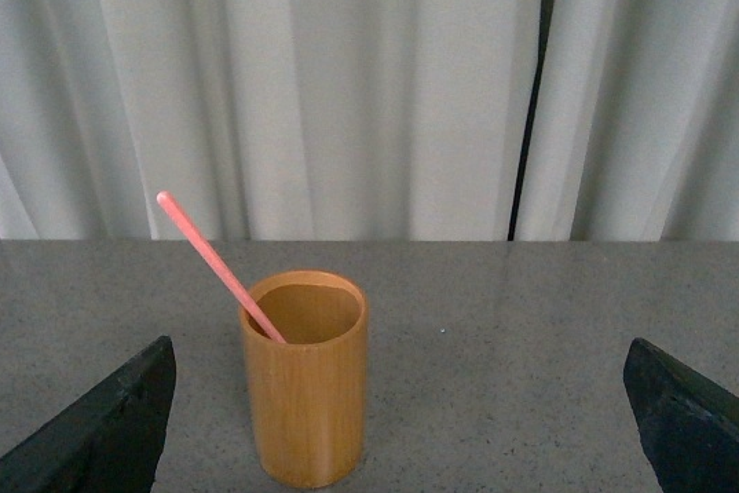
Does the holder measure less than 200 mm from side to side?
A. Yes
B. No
A
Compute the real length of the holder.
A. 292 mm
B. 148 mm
B
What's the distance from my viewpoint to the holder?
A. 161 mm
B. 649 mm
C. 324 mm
C
